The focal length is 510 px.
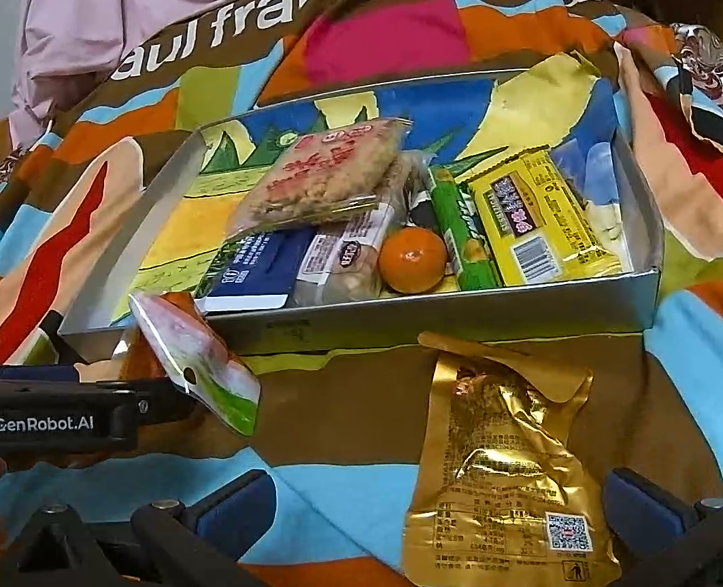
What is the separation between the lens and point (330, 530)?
0.152m

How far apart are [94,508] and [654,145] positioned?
0.344 metres

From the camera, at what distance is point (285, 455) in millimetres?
188

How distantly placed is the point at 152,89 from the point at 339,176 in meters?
0.380

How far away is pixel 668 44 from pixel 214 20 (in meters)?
0.491

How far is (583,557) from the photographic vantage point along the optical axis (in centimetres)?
10.8

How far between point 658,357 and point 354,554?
0.128 m

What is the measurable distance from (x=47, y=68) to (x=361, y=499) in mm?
843

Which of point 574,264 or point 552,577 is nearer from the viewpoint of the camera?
point 552,577

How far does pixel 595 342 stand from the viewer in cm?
18.9

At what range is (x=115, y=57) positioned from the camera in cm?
73.0

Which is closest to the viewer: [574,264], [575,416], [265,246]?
[575,416]

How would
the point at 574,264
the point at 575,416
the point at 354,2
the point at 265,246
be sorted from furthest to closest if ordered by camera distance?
1. the point at 354,2
2. the point at 265,246
3. the point at 574,264
4. the point at 575,416

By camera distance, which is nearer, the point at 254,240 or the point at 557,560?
the point at 557,560

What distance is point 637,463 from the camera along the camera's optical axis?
0.129 meters

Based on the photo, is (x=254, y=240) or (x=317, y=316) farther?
(x=254, y=240)

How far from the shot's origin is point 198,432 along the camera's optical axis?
217 mm

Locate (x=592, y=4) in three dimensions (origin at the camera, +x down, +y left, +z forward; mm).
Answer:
(-311, -223, 427)

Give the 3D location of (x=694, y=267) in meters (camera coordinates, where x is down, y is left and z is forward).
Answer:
(-0.016, -0.149, 0.196)

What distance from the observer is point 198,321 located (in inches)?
8.73

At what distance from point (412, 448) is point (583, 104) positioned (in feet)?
0.893

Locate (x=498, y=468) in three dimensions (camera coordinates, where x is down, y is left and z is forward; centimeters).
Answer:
(5.2, -4.0, 14.0)

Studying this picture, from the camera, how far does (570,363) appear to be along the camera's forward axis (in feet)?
0.597
